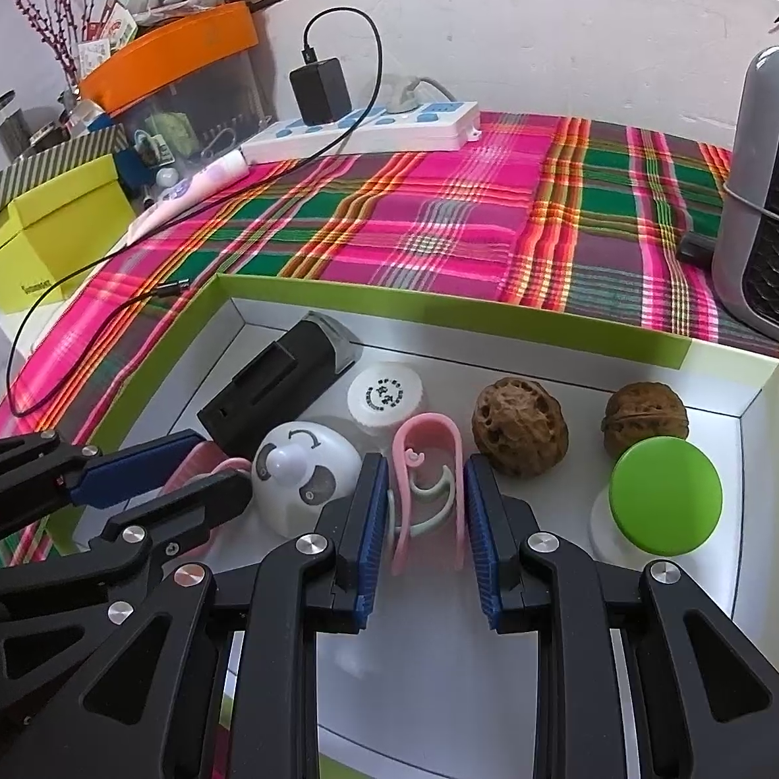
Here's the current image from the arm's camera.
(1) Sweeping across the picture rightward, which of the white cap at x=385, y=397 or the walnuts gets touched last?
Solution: The walnuts
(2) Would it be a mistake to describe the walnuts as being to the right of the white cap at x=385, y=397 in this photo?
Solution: No
